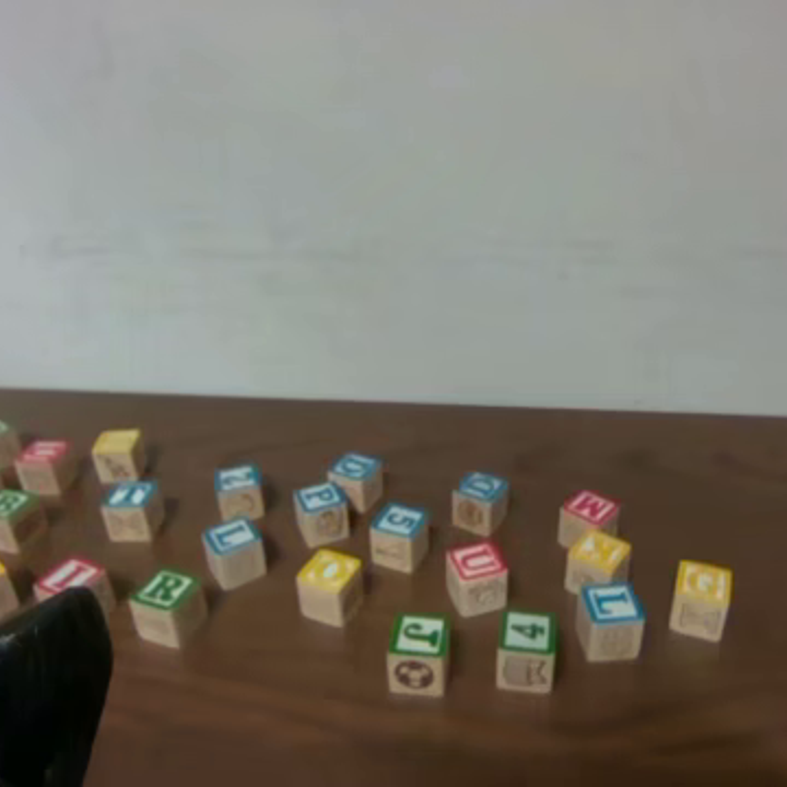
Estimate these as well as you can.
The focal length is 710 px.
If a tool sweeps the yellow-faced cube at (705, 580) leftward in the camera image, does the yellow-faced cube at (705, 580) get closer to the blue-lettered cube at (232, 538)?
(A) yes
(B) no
A
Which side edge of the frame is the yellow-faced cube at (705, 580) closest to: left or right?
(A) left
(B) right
B
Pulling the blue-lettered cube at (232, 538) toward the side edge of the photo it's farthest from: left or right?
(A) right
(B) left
A
